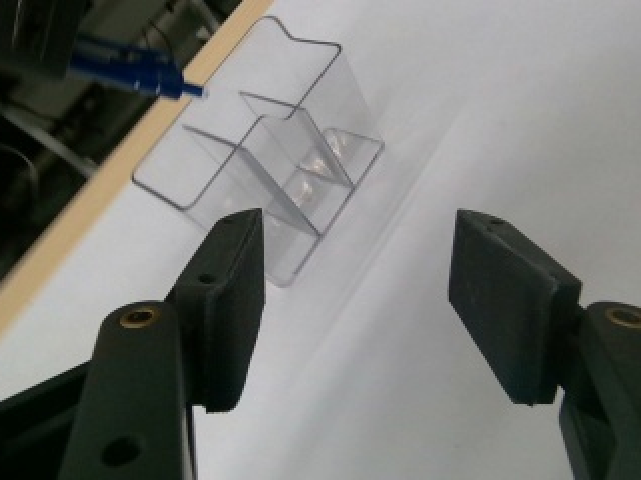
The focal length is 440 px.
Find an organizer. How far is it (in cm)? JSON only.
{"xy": [273, 147], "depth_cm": 23.1}
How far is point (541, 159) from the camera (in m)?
0.26
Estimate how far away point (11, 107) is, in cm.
132.9
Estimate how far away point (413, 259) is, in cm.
26.1
